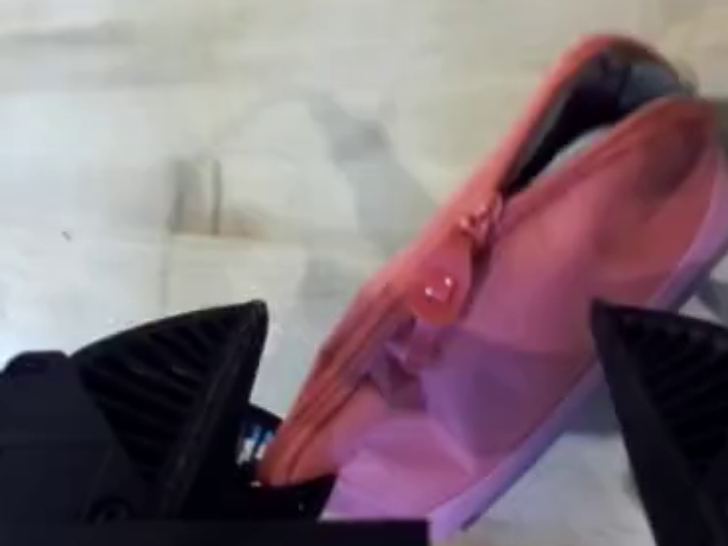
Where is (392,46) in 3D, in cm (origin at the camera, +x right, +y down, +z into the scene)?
(1.5, -11.4, 36.0)

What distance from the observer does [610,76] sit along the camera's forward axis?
238mm

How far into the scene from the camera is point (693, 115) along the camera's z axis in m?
0.22

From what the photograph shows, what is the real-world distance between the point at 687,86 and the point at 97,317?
1.266 ft

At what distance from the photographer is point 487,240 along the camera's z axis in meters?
0.23

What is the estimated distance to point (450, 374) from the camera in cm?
25.3

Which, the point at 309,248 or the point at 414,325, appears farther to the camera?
the point at 309,248

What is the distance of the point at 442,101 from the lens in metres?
0.34

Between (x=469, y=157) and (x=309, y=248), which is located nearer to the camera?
(x=469, y=157)

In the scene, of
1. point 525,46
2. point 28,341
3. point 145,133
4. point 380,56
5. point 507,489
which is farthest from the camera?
point 28,341

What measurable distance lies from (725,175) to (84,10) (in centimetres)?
44.4

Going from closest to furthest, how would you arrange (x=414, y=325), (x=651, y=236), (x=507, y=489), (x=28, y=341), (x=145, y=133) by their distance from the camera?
(x=651, y=236) → (x=414, y=325) → (x=507, y=489) → (x=145, y=133) → (x=28, y=341)

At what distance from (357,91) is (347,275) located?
9.5 centimetres

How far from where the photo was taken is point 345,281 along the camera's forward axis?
375mm

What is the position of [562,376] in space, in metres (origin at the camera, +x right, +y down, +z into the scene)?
(0.069, 0.036, 0.247)

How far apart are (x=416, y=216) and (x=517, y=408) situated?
4.87 inches

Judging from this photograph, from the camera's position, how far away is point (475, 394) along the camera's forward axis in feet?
0.84

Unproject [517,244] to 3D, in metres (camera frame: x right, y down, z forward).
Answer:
(0.049, -0.009, 0.228)

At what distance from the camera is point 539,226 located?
0.23 m

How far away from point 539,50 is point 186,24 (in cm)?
23.5

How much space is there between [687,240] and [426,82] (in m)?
0.16

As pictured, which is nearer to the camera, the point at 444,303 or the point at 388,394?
the point at 444,303

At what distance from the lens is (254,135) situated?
0.41 m
